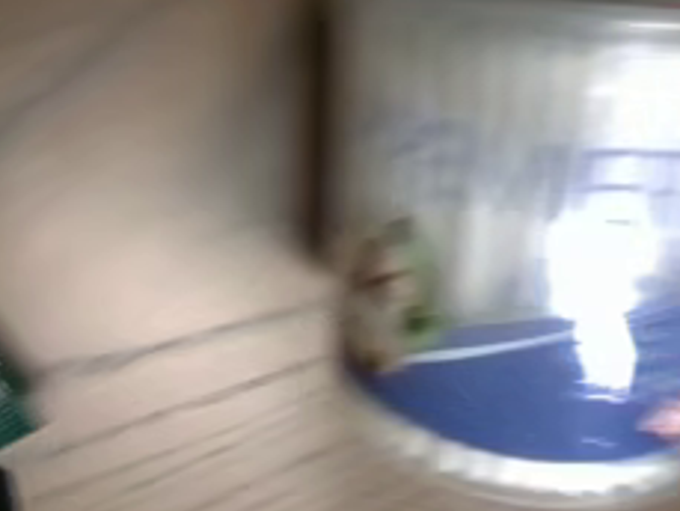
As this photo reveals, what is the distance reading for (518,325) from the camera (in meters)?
0.150

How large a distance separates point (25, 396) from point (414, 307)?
0.098 meters

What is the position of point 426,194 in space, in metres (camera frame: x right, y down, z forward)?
(0.013, -0.010, 0.149)

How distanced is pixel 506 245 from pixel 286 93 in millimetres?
70

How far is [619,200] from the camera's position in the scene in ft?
0.472

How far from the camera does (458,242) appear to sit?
0.489 ft

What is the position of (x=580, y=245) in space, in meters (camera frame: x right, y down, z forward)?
(0.036, -0.002, 0.146)

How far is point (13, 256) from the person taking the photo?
0.198 m

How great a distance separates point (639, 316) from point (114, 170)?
106 mm

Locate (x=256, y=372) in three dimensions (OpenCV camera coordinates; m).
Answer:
(-0.019, 0.026, 0.222)

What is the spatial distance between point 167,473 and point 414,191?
0.109 metres

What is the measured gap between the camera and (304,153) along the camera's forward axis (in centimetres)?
20.3

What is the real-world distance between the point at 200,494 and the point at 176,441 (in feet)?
0.053

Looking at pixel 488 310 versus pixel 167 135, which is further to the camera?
pixel 167 135

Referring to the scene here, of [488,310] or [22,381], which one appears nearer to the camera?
[488,310]

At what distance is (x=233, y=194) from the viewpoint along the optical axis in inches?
8.01

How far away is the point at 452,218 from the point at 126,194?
79mm

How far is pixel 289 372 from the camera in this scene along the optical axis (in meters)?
0.223

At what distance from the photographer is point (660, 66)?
0.135 m

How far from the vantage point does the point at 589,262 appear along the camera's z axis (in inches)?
5.76
